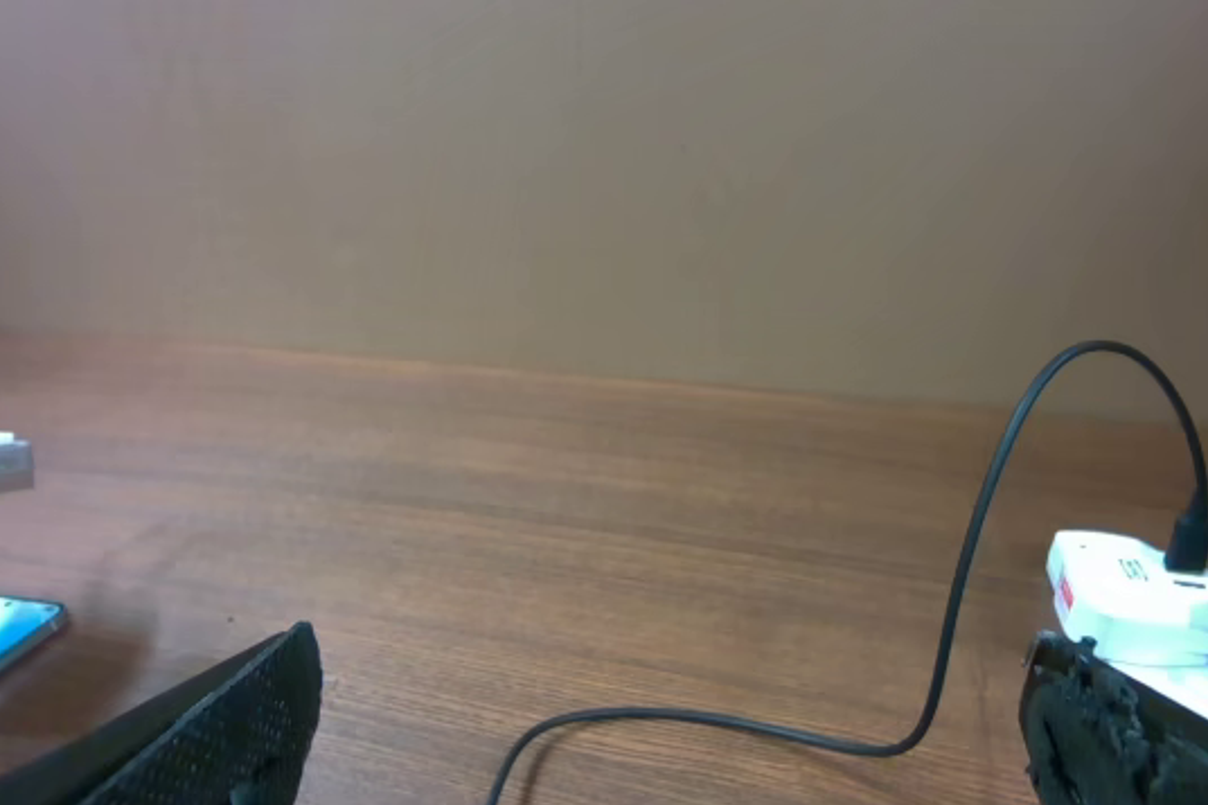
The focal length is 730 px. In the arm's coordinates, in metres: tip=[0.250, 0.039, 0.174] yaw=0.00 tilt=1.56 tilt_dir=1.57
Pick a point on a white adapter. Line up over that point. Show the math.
White adapter: at (1164, 618)
Where the gripper would land: below the image
Error right in the image ≈ 0.203 m
Error up in the image ≈ 0.164 m
Image right, in the arm's axes = (cos(yaw), sin(yaw)) = (cos(0.00), sin(0.00)) = (1.000, 0.000)
Image up, in the arm's axes = (-sin(yaw), cos(yaw)) = (0.000, 1.000)
Move = error right × image right + error up × image up = 0.203 × (1.000, 0.000) + 0.164 × (0.000, 1.000) = (0.203, 0.164) m
New position = tip + move = (0.250, 0.039) + (0.203, 0.164) = (0.453, 0.203) m
Distance to move = √(0.203² + 0.164²) = 0.261 m
Lined up already (within 0.02 m)? 0.261 ≥ 0.02, so no
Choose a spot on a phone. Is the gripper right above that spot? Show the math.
Phone: at (16, 621)
Where the gripper would land: below the image
Error right in the image ≈ -0.324 m
Error up in the image ≈ 0.207 m
Image right, in the arm's axes = (cos(yaw), sin(yaw)) = (cos(0.00), sin(0.00)) = (1.000, 0.000)
Image up, in the arm's axes = (-sin(yaw), cos(yaw)) = (0.000, 1.000)
Move = error right × image right + error up × image up = -0.324 × (1.000, 0.000) + 0.207 × (0.000, 1.000) = (-0.324, 0.207) m
New position = tip + move = (0.250, 0.039) + (-0.324, 0.207) = (-0.074, 0.246) m
Distance to move = √((-0.324)² + 0.207²) = 0.384 m
Lined up (within 0.02 m)? 0.384 ≥ 0.02, so no
